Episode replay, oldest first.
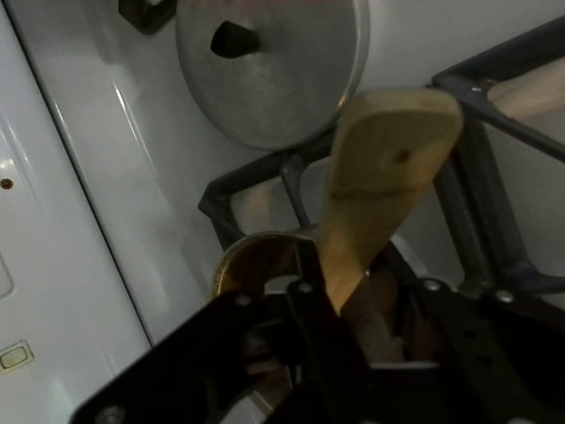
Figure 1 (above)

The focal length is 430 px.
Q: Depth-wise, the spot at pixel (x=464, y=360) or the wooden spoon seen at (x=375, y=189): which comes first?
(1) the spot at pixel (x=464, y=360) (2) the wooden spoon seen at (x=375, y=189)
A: 1
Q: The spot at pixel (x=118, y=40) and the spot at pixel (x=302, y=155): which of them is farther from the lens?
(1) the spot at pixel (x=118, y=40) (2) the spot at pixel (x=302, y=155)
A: 1
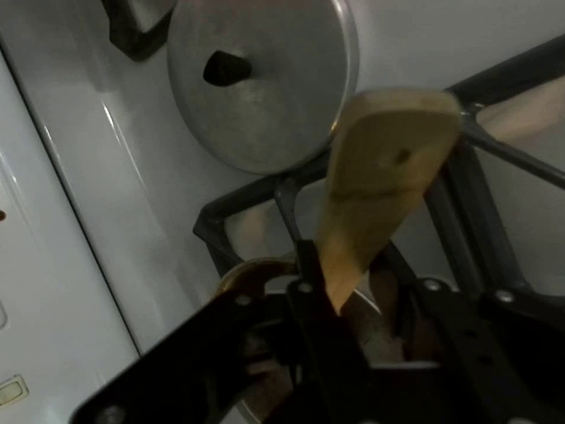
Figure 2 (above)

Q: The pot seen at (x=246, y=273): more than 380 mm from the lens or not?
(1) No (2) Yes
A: 1
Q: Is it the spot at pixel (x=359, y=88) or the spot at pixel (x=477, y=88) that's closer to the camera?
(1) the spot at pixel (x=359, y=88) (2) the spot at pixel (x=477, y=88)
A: 2
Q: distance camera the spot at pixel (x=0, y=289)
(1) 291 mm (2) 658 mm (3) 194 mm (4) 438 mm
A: 1
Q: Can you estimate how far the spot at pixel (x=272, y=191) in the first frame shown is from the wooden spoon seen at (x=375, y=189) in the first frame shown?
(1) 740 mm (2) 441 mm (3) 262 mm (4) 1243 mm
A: 3
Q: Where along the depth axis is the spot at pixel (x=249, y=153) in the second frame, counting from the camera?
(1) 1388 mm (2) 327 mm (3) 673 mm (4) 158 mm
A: 2
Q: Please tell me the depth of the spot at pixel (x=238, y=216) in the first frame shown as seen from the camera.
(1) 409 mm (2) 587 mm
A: 1
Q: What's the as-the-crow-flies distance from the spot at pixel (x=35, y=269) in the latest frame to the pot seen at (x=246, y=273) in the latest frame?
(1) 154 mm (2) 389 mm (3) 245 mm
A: 1
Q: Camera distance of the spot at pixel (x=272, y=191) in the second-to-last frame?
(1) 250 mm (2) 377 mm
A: 2
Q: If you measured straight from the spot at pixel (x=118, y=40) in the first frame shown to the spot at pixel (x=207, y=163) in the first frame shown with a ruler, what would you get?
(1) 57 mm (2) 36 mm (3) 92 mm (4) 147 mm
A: 4
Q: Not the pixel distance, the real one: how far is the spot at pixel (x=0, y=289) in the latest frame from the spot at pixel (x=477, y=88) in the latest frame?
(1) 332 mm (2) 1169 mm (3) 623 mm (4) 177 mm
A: 1
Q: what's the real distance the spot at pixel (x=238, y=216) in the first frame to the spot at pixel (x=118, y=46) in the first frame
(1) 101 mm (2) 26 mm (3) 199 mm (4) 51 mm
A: 3
